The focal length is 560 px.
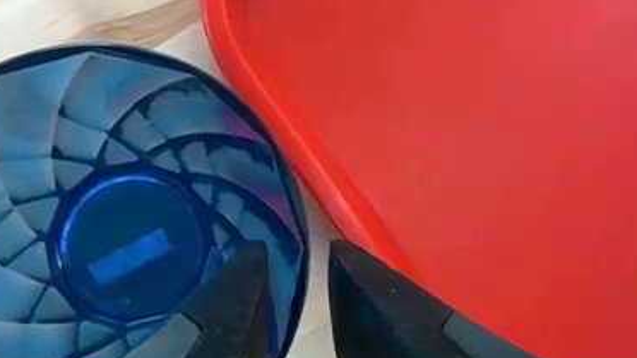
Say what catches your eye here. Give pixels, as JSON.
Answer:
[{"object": "blue cup", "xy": [86, 252]}]

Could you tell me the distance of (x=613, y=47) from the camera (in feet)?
0.919

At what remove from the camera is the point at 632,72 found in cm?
28.1

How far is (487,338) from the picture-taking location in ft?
0.232

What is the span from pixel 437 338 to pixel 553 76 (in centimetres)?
23.1

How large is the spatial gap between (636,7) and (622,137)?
66 mm

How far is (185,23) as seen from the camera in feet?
0.760

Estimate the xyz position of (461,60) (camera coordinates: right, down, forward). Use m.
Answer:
(0.064, -0.054, 0.259)

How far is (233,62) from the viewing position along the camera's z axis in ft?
0.695

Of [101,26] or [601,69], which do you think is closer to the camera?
[101,26]

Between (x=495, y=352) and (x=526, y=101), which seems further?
(x=526, y=101)

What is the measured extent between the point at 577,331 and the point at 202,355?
23.9 cm

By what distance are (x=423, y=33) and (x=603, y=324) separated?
0.153m

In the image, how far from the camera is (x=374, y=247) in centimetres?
21.8

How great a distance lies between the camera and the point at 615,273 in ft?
0.875

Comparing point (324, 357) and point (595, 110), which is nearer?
point (324, 357)

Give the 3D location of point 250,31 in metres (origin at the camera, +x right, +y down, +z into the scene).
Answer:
(-0.030, -0.063, 0.235)

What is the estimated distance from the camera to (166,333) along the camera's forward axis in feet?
0.218
